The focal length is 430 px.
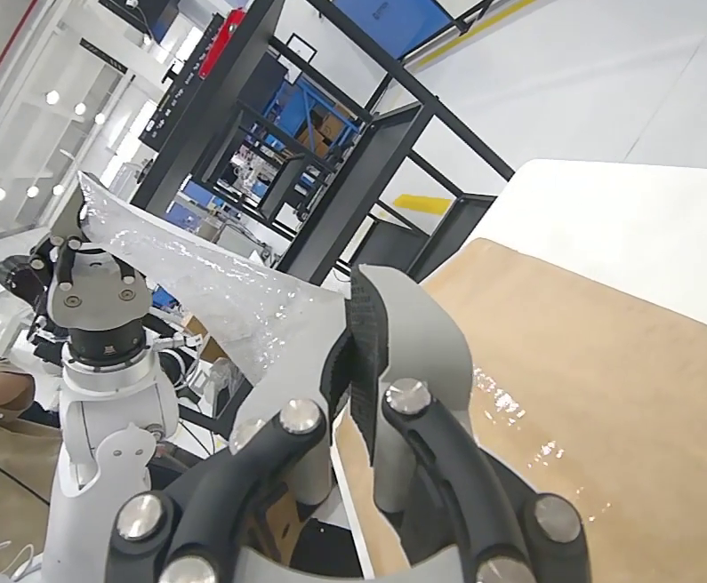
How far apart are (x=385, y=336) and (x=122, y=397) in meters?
0.365

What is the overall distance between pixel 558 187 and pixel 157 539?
2.058ft

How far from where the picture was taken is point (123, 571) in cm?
6.5

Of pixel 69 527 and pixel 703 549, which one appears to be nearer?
pixel 703 549

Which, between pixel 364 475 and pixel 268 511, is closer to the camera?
pixel 268 511

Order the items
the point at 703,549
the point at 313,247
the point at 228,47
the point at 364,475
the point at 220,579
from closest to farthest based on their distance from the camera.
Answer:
1. the point at 220,579
2. the point at 703,549
3. the point at 364,475
4. the point at 228,47
5. the point at 313,247

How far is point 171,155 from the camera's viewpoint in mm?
721

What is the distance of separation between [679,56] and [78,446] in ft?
5.820

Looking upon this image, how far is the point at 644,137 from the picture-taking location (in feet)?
3.984

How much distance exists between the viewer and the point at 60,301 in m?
0.327

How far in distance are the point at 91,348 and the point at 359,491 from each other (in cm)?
24.5

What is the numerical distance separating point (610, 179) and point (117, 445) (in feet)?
1.993

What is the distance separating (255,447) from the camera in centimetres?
8.0

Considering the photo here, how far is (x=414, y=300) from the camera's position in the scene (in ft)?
0.336

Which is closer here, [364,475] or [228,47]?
[364,475]

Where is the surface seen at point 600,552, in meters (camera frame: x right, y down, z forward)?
(0.096, 0.102, 0.164)

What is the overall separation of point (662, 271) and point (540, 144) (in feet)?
4.644

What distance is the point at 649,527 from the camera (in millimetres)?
156

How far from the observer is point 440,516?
0.071 metres

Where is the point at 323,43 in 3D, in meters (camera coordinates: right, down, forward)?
(-0.274, -2.150, 3.633)

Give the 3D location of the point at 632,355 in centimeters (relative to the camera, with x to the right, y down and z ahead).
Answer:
(13.8, 3.3, 20.6)

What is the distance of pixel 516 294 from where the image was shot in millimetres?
296

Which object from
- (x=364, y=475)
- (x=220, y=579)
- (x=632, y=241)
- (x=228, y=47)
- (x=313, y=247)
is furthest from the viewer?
(x=313, y=247)
